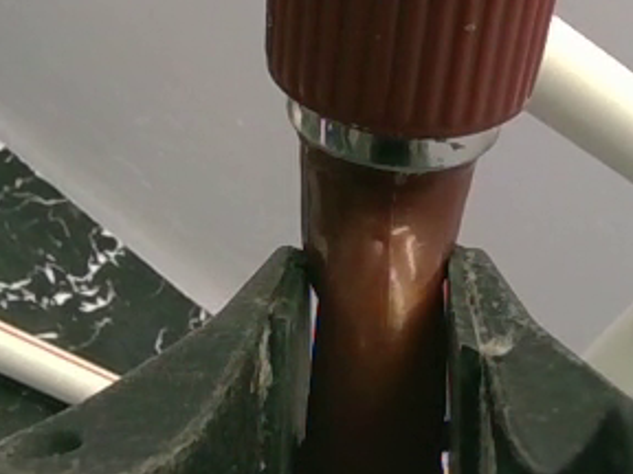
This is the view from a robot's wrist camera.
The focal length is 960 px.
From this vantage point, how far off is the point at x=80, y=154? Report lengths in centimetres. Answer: 72.2
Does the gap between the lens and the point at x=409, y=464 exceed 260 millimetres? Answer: no
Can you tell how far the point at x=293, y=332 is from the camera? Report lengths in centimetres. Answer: 12.1
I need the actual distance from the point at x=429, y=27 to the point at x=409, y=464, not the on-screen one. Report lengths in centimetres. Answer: 5.9
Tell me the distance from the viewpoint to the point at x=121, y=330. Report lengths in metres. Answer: 0.656
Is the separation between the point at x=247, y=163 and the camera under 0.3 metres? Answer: no
